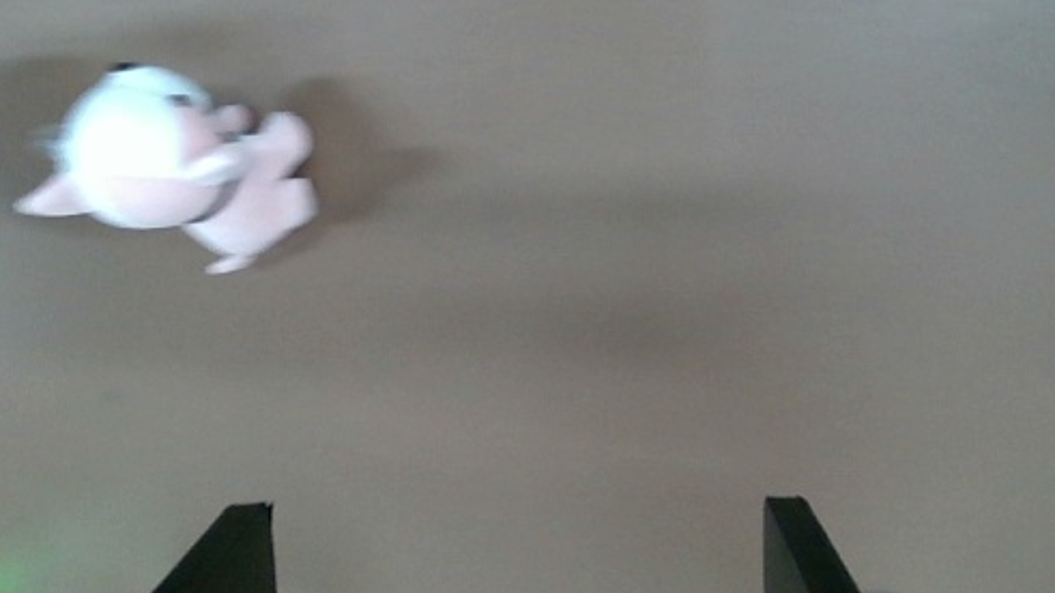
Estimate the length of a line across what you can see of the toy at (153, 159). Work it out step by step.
True size ≈ 19.5 cm
Opposite edges: (58, 129), (314, 212)
Size in pixels = √((314 − 58)² + (212 − 129)²) = 269 px
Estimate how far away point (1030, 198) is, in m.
0.537
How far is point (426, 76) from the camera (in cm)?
64.6
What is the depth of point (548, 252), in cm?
64.1
